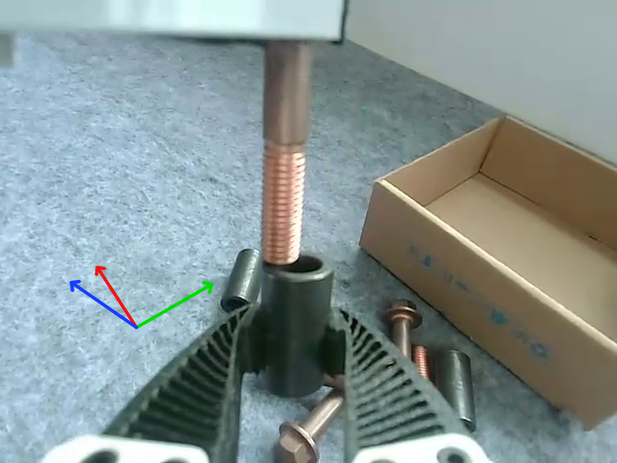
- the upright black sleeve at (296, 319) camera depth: 106 mm
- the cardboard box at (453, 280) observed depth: 222 mm
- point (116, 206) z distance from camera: 276 mm
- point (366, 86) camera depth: 443 mm
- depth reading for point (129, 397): 192 mm
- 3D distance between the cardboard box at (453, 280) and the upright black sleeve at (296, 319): 138 mm
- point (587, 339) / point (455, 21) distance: 361 mm
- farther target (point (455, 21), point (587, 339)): point (455, 21)
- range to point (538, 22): 388 mm
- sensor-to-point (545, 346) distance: 197 mm
